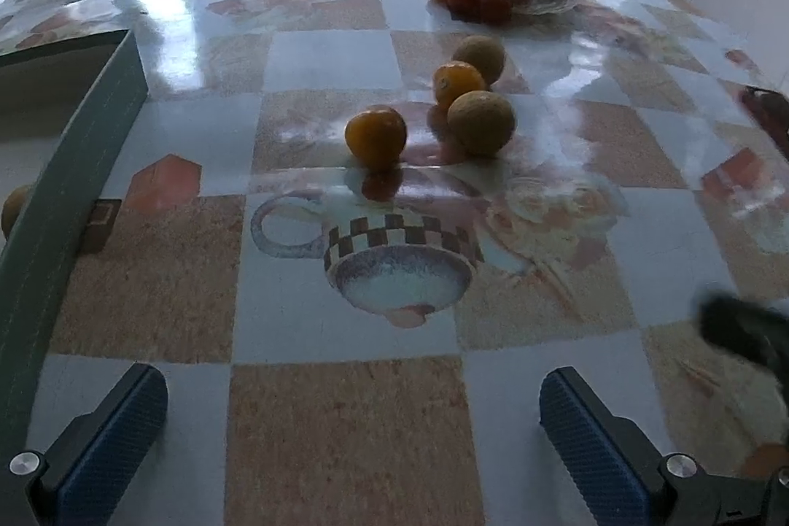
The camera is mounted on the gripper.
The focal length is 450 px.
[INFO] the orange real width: 0.023 m
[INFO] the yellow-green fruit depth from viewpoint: 0.164 m
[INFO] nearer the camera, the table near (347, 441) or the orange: The table
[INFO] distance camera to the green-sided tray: 0.145 m
